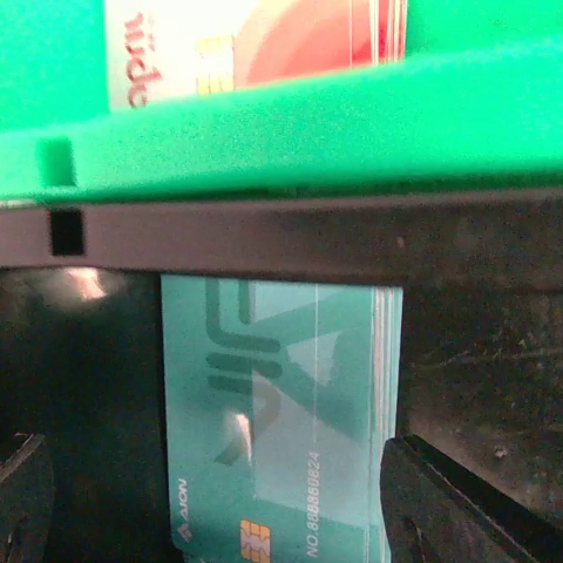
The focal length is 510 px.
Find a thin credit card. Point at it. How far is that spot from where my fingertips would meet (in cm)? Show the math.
Where the fingertips would meet: at (218, 463), depth ≈ 9.5 cm
Thin credit card: at (280, 360), depth ≈ 11.6 cm
Ahead = object depth − fingertip depth = 11.6 − 9.5 = 2.1 cm
Right of the fingertips ≈ 1.5 cm
Down from the fingertips ≈ -1.6 cm
Distance = √(ahead² + right² + down²) = √(2.1² + 1.5² + (-1.6)²) = 3.0 cm
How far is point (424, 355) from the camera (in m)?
0.12
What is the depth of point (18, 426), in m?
0.09
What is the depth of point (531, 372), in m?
0.11
